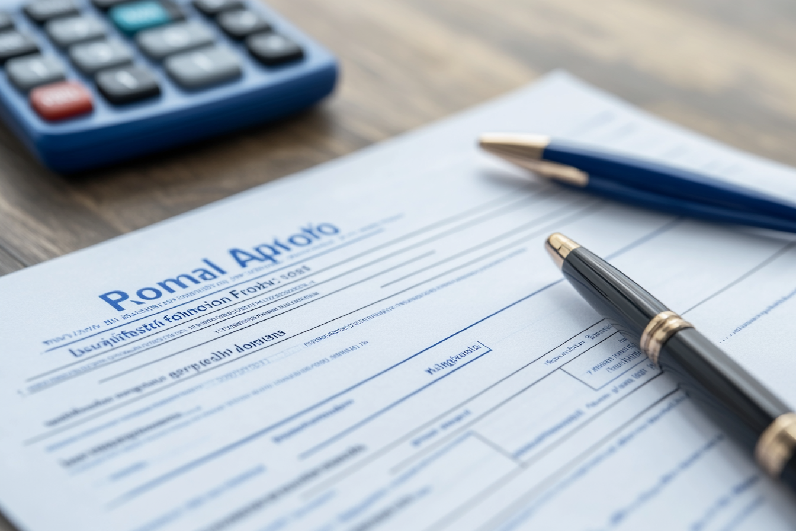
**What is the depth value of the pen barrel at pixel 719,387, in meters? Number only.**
0.232

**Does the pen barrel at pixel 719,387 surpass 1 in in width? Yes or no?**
no

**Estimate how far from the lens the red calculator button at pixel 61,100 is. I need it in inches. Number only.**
10.9

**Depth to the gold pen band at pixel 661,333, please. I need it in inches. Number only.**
9.5

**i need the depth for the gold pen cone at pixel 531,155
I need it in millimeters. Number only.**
297

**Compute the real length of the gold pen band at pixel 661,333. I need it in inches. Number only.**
0.4

